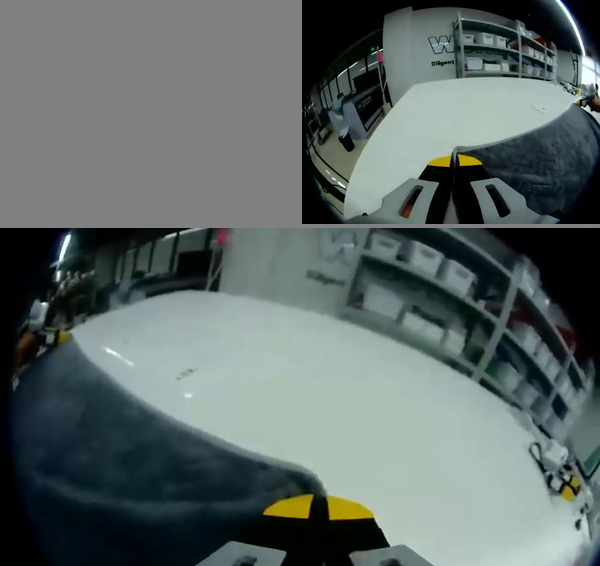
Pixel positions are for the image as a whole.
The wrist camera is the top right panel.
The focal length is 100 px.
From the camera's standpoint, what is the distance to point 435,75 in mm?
2185

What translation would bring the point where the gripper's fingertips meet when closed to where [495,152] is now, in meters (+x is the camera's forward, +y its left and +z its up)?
(-0.008, -0.060, -0.004)

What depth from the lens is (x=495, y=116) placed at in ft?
0.695

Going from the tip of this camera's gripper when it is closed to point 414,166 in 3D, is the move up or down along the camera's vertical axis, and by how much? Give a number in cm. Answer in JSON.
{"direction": "down", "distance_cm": 2.5}

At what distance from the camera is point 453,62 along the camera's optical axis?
214.1 cm

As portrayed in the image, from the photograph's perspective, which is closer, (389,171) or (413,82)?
(389,171)

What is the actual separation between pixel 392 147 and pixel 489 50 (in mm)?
2802

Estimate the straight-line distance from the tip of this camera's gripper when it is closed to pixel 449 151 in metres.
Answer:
0.013

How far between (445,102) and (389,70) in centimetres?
214.6

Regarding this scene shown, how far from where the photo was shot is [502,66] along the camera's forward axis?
2.027 metres

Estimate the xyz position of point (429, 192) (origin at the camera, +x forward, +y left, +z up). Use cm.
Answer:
(5.4, 1.7, -6.0)

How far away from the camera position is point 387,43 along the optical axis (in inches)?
56.04

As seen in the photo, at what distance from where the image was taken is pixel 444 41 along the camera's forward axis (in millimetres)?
1876

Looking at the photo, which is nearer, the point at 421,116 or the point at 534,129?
the point at 534,129

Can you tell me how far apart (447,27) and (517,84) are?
225.5 cm

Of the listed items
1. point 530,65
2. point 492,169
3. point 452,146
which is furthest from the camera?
point 530,65

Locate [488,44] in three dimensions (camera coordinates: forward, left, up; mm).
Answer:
(1496, -675, 1282)

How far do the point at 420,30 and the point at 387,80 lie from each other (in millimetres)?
1398

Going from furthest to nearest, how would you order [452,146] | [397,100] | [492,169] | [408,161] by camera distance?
1. [397,100]
2. [452,146]
3. [408,161]
4. [492,169]

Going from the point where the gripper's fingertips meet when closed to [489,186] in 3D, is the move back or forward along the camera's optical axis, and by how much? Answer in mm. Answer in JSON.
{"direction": "back", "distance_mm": 65}

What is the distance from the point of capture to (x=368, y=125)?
1247 mm

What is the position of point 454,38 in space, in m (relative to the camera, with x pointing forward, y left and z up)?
(1.876, -0.039, 1.703)

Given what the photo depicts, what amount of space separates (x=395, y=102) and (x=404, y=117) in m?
2.211

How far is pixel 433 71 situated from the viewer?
2.143 m

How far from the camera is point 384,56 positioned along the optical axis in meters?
1.543

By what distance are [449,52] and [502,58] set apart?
149.5cm
